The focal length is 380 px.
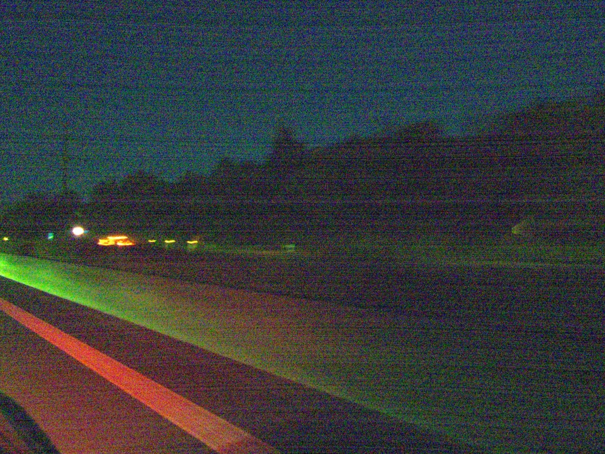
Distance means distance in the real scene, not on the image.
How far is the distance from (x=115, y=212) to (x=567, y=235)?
70720mm

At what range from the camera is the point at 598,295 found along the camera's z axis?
2.66 meters

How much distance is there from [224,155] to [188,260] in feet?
161

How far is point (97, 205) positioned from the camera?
264 feet

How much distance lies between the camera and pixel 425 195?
31.0 metres

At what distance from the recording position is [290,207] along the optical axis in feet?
136

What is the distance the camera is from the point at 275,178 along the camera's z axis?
4650 centimetres

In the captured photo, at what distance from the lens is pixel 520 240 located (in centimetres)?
2266

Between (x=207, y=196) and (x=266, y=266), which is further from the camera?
(x=207, y=196)

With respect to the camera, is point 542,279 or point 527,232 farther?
point 527,232

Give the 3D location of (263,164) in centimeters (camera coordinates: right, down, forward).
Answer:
(-504, -794, 4930)

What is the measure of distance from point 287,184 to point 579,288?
128ft

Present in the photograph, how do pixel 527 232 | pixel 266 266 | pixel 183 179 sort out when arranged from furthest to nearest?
1. pixel 183 179
2. pixel 527 232
3. pixel 266 266

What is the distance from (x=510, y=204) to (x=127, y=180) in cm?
6662

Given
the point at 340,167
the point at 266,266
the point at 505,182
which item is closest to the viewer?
the point at 266,266

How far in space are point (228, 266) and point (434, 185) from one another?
28118mm

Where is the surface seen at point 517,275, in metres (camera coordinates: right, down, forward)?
(2.06, 0.45, 3.56)

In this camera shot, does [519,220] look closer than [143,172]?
Yes

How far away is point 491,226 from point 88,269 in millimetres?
22573

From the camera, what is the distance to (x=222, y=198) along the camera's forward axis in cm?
5240

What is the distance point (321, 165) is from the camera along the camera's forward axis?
113 feet

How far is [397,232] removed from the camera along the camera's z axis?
28472 mm

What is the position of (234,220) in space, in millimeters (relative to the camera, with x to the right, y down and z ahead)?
(-7904, -747, 44426)
